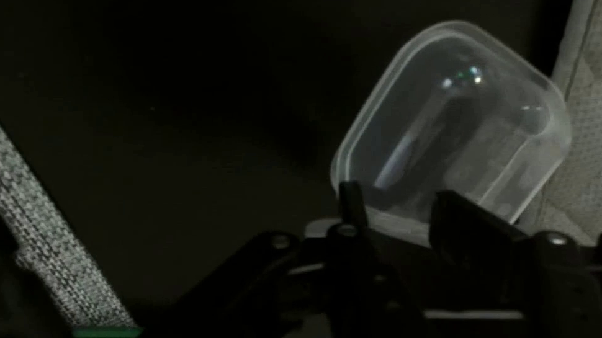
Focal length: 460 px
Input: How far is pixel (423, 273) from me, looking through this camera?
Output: around 243 millimeters
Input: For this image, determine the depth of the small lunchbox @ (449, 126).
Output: around 180 millimeters
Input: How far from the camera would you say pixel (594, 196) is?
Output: around 242 millimeters
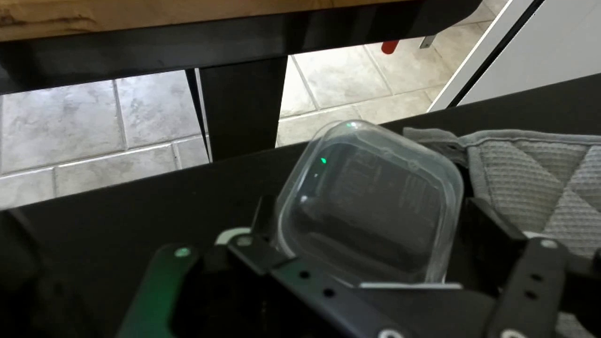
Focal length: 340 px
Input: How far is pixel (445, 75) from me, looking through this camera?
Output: around 1290 millimeters
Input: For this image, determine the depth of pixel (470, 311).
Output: around 87 millimeters
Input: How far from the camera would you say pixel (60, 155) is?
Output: around 905 millimeters
